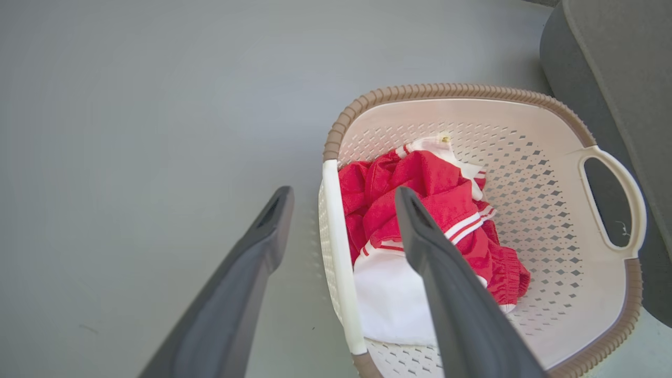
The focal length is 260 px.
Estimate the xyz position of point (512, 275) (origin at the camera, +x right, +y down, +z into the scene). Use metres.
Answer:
(0.175, 0.094, 0.246)

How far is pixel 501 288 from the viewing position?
244 millimetres

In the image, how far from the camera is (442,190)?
0.813 ft

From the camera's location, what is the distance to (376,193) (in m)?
0.265

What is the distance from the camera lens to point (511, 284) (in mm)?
245

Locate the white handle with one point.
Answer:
(336, 237)

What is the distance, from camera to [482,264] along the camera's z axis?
0.241 m

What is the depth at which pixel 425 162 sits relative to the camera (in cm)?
25.0

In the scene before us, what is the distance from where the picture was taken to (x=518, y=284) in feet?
0.813

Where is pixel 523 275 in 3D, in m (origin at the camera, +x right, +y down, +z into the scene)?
(0.193, 0.098, 0.255)

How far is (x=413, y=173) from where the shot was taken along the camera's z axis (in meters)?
0.259
